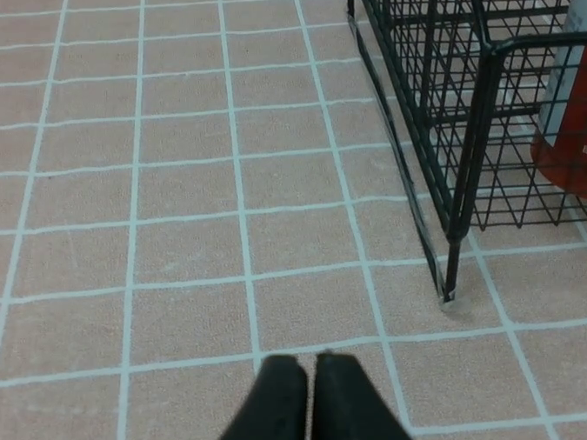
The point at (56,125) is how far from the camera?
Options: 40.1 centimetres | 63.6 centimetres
40.1 centimetres
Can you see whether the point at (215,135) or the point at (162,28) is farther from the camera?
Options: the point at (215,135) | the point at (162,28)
the point at (162,28)
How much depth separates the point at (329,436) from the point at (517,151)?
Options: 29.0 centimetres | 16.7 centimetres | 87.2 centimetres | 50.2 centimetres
29.0 centimetres
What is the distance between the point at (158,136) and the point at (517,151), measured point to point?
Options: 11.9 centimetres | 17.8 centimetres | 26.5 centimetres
17.8 centimetres
